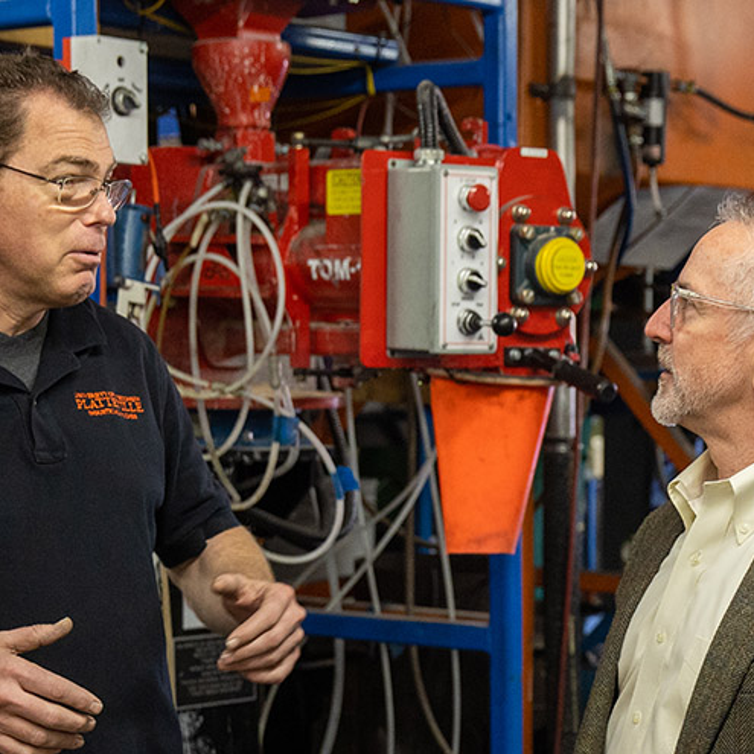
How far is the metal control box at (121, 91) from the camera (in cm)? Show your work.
Opposite edges: (115, 37), (117, 162)
Actual size ~ 19.5 cm
Size in pixels = sqrt((117 - 115)**2 + (162 - 37)**2) = 125 px
Focal length ~ 1710 px
Distance = focal length * actual size / size in pixels = 1710 * 19.5 / 125 = 266.8 cm
